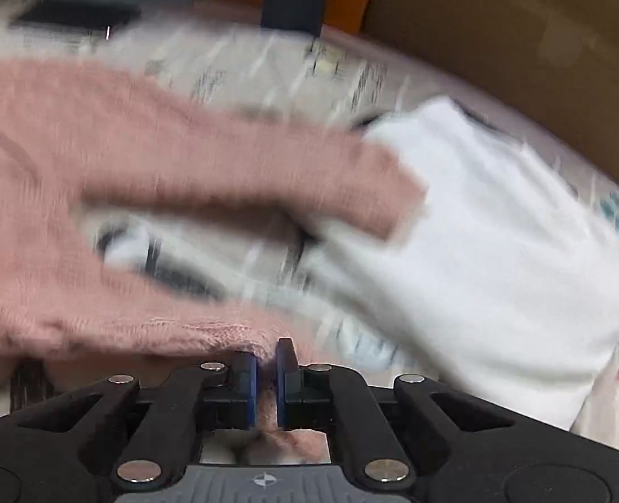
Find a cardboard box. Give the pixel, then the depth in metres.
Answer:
(547, 31), 0.350 metres

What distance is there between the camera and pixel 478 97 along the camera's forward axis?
42.2cm

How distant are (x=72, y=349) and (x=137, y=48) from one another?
314mm

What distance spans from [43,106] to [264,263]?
20.1cm

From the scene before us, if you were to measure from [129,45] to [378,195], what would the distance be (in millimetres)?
306

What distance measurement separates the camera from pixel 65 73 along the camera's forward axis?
270 mm

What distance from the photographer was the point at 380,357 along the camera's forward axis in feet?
0.72

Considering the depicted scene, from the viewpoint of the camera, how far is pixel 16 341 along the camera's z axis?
12.9 centimetres

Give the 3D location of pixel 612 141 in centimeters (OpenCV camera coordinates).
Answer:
(36.0, -12.5, 38.6)

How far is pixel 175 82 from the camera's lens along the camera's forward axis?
31.1 centimetres

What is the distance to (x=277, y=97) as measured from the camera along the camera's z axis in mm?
314

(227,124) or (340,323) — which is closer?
(340,323)

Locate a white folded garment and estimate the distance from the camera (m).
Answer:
[490, 245], 0.261 m

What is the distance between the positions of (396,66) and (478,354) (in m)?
0.32

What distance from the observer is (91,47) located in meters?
0.34

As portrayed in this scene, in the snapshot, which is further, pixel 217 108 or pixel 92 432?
pixel 217 108

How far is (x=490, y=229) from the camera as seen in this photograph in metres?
0.27

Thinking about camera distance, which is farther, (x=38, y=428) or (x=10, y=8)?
(x=10, y=8)

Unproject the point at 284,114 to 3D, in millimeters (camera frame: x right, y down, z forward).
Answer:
(-17, -104, 307)
